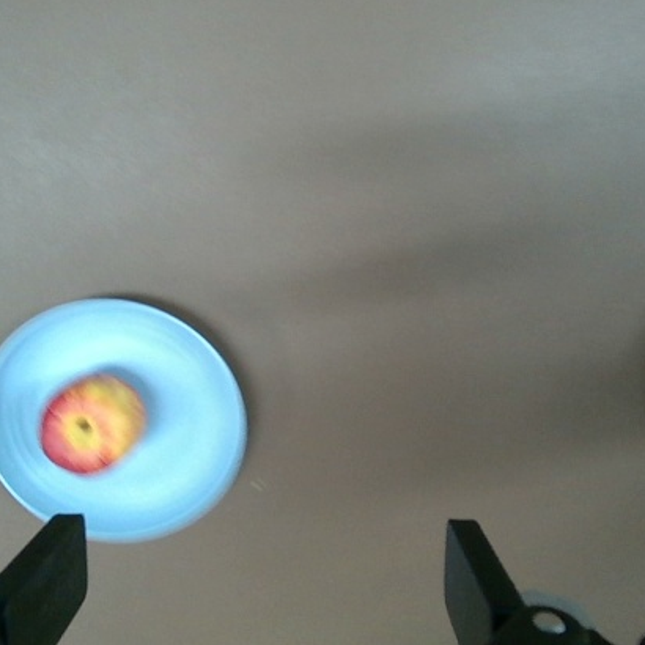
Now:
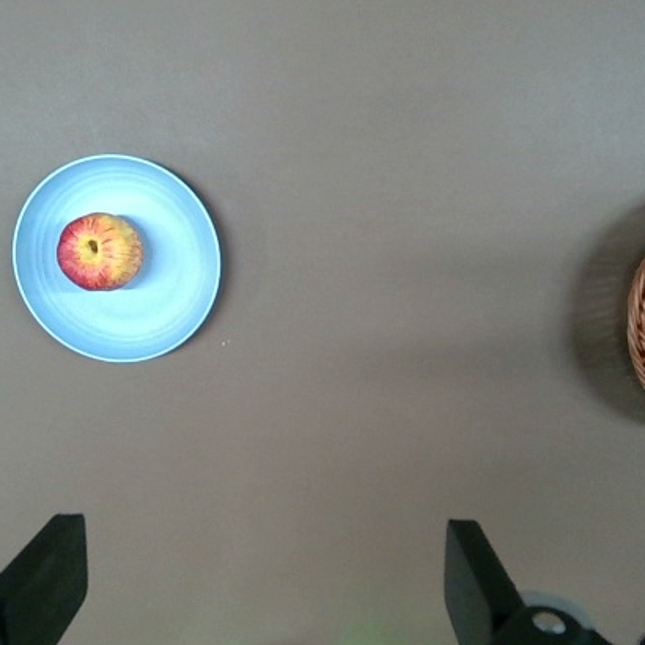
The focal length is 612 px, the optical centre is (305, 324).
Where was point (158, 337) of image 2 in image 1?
[178, 497]
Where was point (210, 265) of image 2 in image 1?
[226, 403]
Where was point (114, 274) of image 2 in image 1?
[113, 452]
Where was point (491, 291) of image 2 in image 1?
[559, 373]
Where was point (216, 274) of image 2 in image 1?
[236, 413]
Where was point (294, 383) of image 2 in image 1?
[345, 512]
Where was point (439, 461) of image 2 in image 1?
[519, 564]
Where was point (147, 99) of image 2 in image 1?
[116, 220]
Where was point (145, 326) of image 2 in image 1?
[161, 485]
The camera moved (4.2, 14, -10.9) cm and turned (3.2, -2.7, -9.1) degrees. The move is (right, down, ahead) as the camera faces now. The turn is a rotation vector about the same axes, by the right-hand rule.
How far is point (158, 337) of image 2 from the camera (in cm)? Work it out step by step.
In image 1: (178, 497)
Lens distortion: small
Without the rotation = (178, 497) rotated by (-3.2, 2.7, 9.1) degrees = (177, 512)
Shift in y = 512 − 337 = 175 px
Pixels from centre = 512 − 324 = 188 px
Depth = (focal length × move down − pixels from centre × move ahead) / shift = (612 × 14 − 188 × (-10.9)) / 175 = (8568 − (-2049.2)) / 175 = 10617.2 / 175 = 60.7 cm
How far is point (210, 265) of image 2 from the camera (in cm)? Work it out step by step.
In image 1: (226, 403)
Lens distortion: small
Without the rotation = (226, 403) rotated by (-3.2, 2.7, 9.1) degrees = (240, 426)
Shift in y = 426 − 265 = 161 px
Pixels from centre = 426 − 324 = 102 px
Depth = (focal length × move down − pixels from centre × move ahead) / shift = (612 × 14 − 102 × (-10.9)) / 161 = (8568 − (-1111.8)) / 161 = 9679.8 / 161 = 60.1 cm
